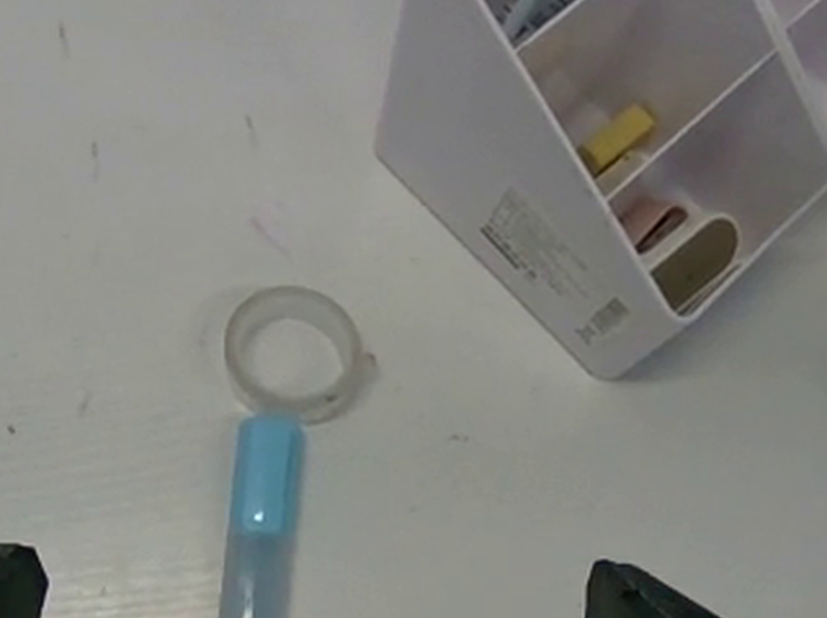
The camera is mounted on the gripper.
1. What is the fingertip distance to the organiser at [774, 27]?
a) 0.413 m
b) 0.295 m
b)
